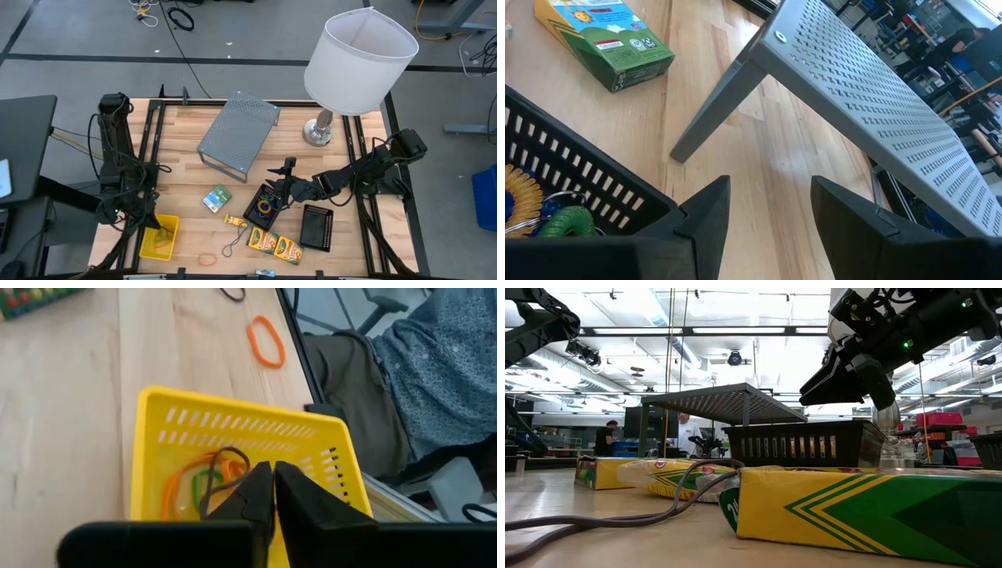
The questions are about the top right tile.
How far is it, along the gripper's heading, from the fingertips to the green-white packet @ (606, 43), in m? Roughly 0.138 m
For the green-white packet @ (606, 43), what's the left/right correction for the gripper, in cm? Left by 13.7 cm
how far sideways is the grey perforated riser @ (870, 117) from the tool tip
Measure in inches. Right by 2.9 in
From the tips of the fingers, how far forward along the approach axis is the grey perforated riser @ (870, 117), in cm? Roughly 8.0 cm
